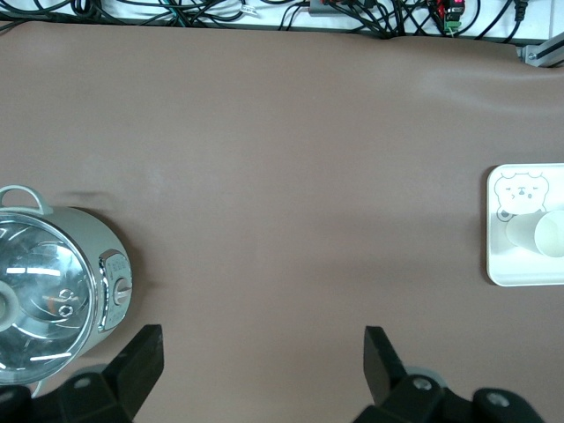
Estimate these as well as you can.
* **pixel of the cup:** 551,234
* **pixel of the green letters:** Can't see any green letters
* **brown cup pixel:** Not visible
